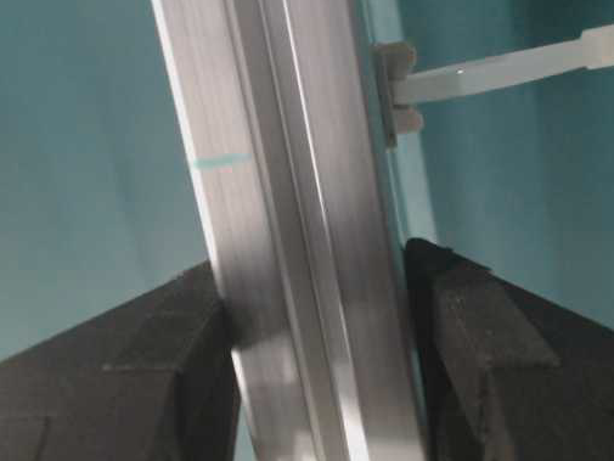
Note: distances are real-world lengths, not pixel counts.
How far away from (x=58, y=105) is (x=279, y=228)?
0.989ft

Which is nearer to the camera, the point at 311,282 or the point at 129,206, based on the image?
the point at 311,282

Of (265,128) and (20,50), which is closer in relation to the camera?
(265,128)

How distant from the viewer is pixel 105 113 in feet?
1.275

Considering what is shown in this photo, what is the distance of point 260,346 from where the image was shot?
124mm

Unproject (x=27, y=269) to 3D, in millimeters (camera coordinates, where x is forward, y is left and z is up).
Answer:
(424, 149, -21)

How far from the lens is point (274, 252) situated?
120 mm

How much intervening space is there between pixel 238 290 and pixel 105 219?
11.82 inches

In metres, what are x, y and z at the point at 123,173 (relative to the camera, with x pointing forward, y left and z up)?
(0.398, 0.092, 0.029)

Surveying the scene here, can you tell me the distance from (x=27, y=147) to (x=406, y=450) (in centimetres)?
32.4

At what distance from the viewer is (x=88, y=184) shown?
0.402 metres

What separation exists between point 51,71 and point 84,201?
0.217 ft

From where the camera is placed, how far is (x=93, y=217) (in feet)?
1.339

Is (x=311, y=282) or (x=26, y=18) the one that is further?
(x=26, y=18)

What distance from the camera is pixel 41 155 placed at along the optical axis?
40.0 centimetres

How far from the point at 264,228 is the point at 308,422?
33mm

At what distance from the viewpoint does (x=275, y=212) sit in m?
0.119

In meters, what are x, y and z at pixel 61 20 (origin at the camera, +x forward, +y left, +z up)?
(0.376, 0.116, 0.099)

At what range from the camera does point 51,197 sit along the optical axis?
1.337 feet

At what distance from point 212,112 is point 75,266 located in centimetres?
32.2

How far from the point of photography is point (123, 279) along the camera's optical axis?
0.416m
